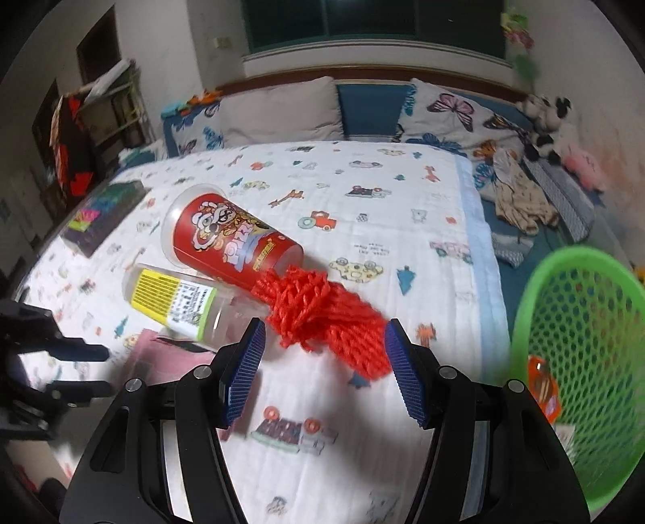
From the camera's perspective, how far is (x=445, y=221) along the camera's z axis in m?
0.264

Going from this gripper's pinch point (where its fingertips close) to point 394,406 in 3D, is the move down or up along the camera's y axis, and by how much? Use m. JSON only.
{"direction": "down", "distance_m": 0.062}

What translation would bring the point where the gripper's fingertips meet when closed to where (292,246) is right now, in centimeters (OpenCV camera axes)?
(-2.6, -4.7, 5.8)

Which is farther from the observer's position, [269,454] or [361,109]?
[361,109]

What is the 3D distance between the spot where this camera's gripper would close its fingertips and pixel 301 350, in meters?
0.063

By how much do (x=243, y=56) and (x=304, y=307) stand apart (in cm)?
224.0

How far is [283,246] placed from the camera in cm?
18.4

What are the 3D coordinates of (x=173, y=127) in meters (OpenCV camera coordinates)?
(-0.953, -0.835, 1.189)

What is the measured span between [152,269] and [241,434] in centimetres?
14.9

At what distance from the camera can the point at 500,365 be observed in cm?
14.4

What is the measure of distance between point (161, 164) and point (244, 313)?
26.47 inches

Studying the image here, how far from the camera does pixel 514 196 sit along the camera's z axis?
697mm

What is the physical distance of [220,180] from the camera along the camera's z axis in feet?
1.320

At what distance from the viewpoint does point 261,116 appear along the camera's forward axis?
97.9 centimetres

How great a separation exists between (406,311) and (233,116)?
121.9 centimetres

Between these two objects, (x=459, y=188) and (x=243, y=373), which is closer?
(x=243, y=373)

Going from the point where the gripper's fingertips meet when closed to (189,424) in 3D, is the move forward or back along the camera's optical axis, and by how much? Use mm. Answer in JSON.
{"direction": "back", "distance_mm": 79}

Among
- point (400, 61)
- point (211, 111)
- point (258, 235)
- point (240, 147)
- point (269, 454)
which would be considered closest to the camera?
point (269, 454)

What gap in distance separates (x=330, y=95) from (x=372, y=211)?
939 millimetres

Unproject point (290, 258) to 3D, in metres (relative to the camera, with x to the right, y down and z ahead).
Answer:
(-0.026, -0.001, 0.185)

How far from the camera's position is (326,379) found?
163mm

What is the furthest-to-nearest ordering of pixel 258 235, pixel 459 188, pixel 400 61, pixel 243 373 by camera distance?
1. pixel 400 61
2. pixel 459 188
3. pixel 258 235
4. pixel 243 373

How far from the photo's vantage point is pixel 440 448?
1.71 inches

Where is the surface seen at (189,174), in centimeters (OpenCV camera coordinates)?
(-29.2, -18.5, 45.6)

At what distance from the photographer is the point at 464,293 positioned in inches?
7.72

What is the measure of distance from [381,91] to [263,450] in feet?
4.034

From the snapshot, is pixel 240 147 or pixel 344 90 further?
pixel 344 90
